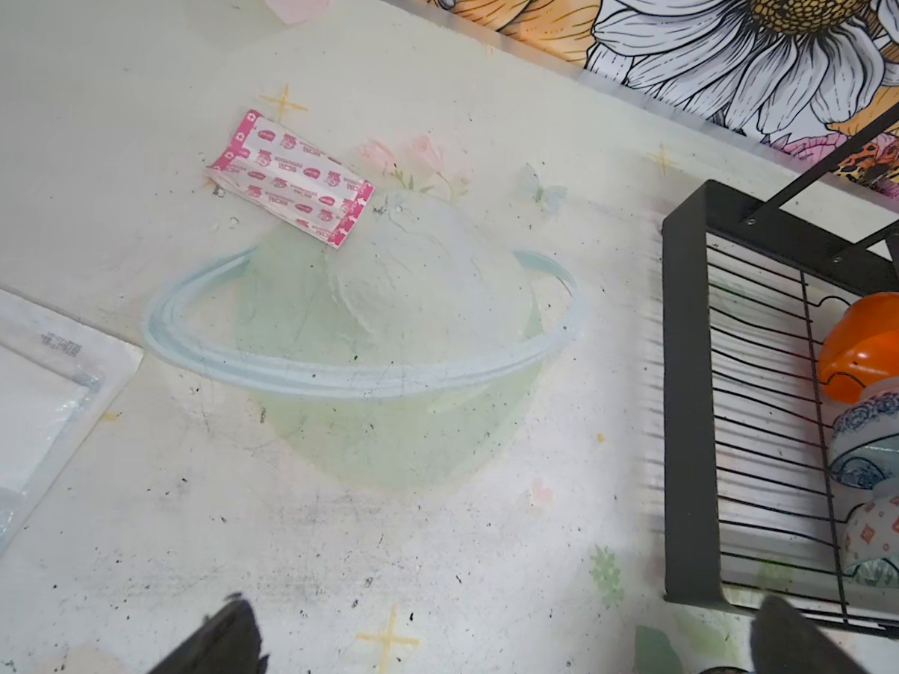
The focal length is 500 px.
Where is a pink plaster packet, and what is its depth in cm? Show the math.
Position in the image: (269, 169)
Opposite edges: (271, 213), (313, 145)
Size in the image = sqrt((313 - 271)**2 + (213 - 145)**2) = 80 px
Actual size ~ 5.4 cm
Depth = focal length * actual size / size in the image = 500 * 5.4 / 80 = 33.8 cm
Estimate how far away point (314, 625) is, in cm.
25.8
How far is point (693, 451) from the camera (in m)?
0.318
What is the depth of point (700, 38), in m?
0.468
